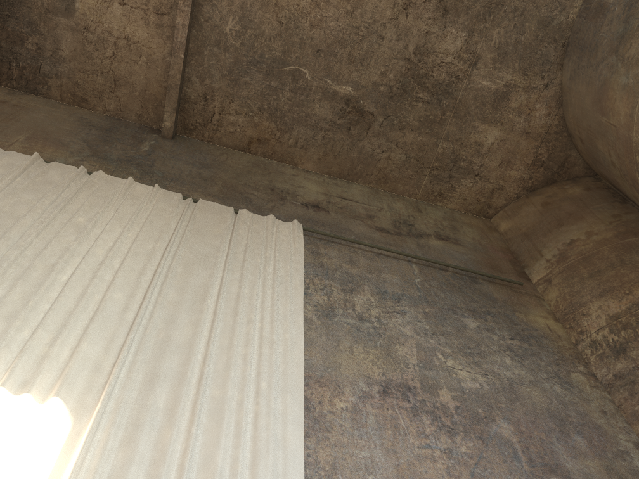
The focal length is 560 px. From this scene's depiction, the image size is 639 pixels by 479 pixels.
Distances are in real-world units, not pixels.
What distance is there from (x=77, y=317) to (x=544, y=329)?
6.06 meters

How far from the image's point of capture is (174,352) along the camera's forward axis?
16.0 feet

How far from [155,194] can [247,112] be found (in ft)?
10.9

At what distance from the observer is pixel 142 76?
9990 mm

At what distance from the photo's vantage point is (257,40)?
980 centimetres

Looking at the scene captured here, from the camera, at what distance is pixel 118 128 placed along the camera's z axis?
9.82 m

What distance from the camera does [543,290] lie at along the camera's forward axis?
881 cm

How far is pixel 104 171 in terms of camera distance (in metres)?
8.18

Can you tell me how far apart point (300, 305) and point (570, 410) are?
3.29 m

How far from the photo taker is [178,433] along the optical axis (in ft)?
13.3

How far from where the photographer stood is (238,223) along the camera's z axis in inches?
299

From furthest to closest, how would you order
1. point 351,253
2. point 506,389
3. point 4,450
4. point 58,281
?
1. point 351,253
2. point 506,389
3. point 58,281
4. point 4,450

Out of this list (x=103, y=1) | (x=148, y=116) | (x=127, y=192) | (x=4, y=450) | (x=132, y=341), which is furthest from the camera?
(x=148, y=116)

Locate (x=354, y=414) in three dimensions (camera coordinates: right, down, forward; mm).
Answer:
(325, 1630, 5062)

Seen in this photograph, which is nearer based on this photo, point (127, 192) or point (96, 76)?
point (127, 192)

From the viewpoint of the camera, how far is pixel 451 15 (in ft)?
31.9

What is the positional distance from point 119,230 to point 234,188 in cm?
276

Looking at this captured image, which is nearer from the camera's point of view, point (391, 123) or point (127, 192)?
point (127, 192)

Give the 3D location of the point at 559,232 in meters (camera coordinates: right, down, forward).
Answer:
(4.09, -0.10, 9.60)

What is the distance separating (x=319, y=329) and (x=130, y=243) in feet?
7.72

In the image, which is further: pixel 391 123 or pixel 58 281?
pixel 391 123

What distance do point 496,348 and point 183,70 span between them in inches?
266

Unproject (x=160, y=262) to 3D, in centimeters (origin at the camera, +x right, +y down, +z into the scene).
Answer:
(-171, 25, 602)
